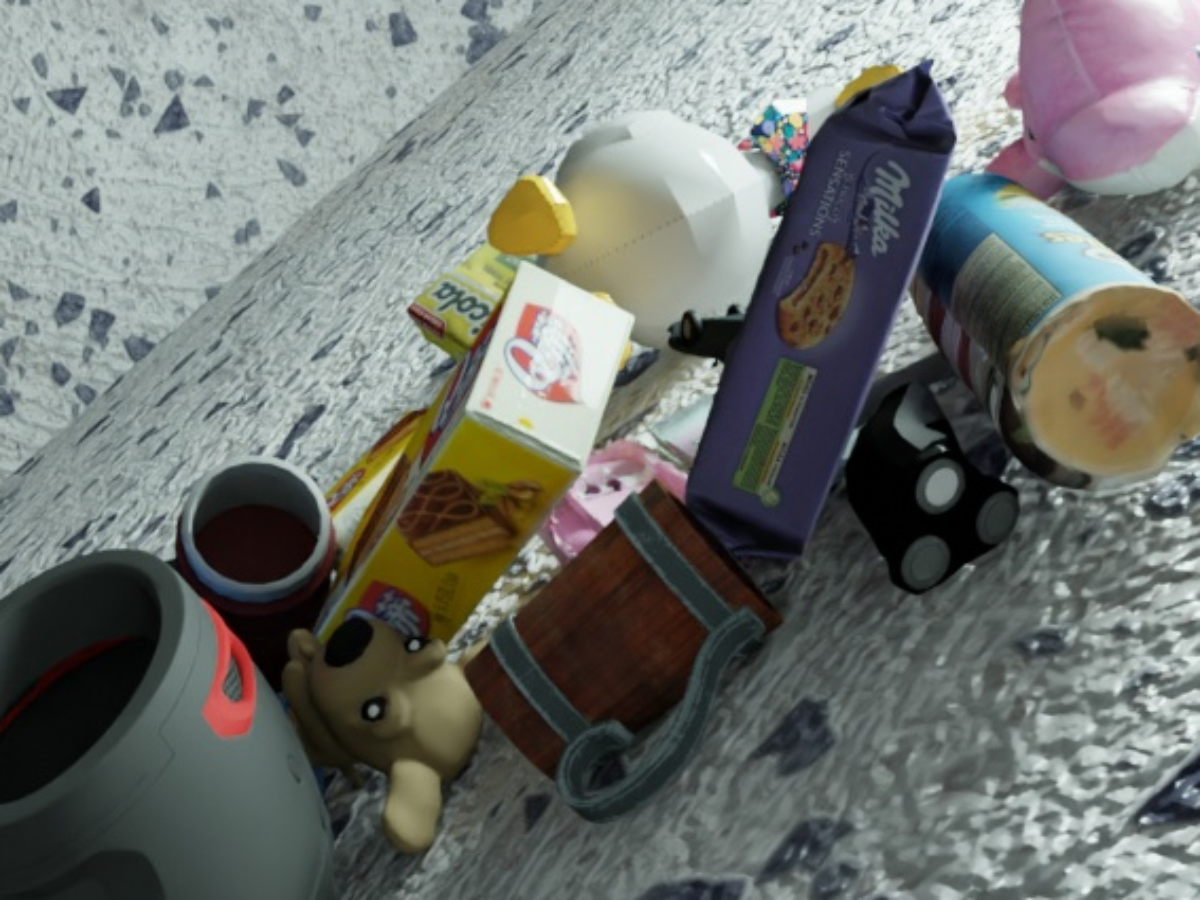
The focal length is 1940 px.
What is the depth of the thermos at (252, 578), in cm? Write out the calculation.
Opposite edges: (198, 483), (313, 623)
Actual span across the view ≈ 10.1 cm
Span in pixels = √((313 − 198)² + (623 − 483)²) = 181 px
Distance from the camera = focal length × actual span ÷ span in pixels = 1940 × 10.1 ÷ 181 = 108.3 cm
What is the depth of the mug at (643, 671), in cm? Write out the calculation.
Opposite edges: (530, 762), (734, 560)
Actual span across the view ≈ 11.6 cm
Span in pixels = √((734 − 530)² + (762 − 560)²) = 287 px
Distance from the camera = focal length × actual span ÷ span in pixels = 1940 × 11.6 ÷ 287 = 78.4 cm
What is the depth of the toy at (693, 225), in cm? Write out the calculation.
Opposite edges: (488, 244), (902, 72)
Actual span across the view ≈ 26.9 cm
Span in pixels = √((902 − 488)² + (244 − 72)²) = 448 px
Distance from the camera = focal length × actual span ÷ span in pixels = 1940 × 26.9 ÷ 448 = 116.5 cm
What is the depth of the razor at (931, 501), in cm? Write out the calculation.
Opposite edges: (876, 401), (997, 547)
Actual span across the view ≈ 7.5 cm
Span in pixels = √((997 − 876)² + (547 − 401)²) = 190 px
Distance from the camera = focal length × actual span ÷ span in pixels = 1940 × 7.5 ÷ 190 = 76.6 cm
